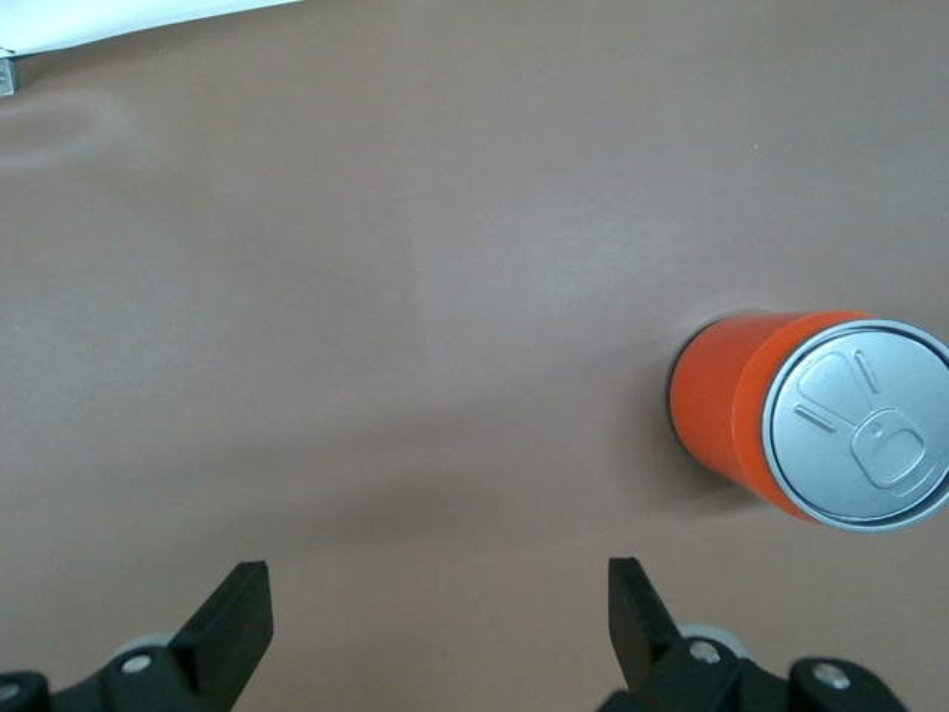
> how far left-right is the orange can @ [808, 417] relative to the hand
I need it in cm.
26.8 centimeters to the right
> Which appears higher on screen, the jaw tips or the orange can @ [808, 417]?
the orange can @ [808, 417]
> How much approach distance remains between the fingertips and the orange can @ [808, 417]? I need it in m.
0.272 meters
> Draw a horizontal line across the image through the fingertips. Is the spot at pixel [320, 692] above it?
no
